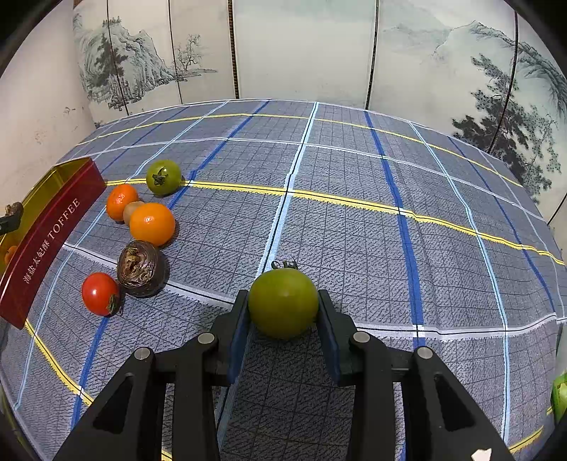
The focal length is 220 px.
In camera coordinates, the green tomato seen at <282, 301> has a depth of 9.3 centimeters.
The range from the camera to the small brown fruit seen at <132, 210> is 15.3 centimeters.
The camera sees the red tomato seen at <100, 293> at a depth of 10.3 centimeters.
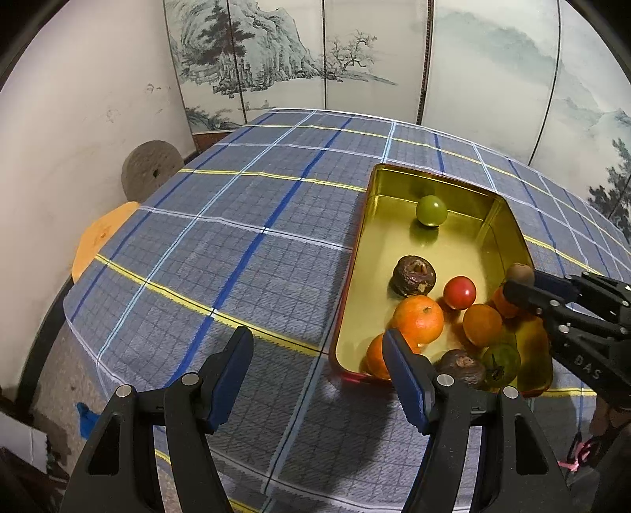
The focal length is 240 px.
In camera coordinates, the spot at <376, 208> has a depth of 27.8 centimeters.
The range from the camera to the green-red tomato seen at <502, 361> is 13.0 centimeters.
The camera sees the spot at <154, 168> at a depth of 116.9 centimeters.
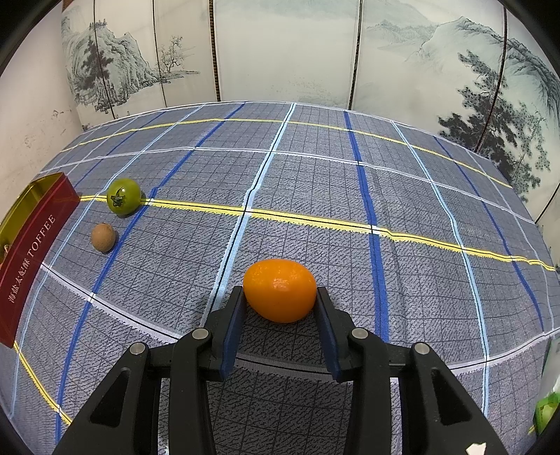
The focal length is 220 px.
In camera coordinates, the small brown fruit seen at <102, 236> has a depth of 13.6 centimeters.
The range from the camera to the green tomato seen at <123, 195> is 15.6 centimeters.
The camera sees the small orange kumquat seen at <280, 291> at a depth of 9.9 centimeters.
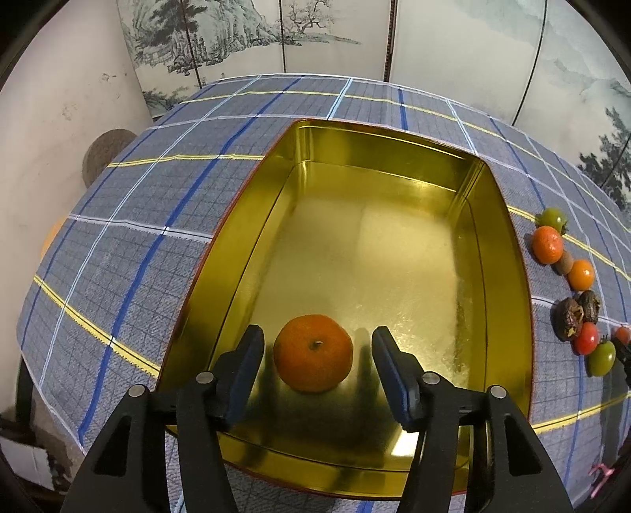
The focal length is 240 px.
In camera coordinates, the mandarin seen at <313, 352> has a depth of 10.5 centimeters.
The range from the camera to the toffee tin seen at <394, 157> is 19.2 centimeters.
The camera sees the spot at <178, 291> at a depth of 15.7 centimeters.
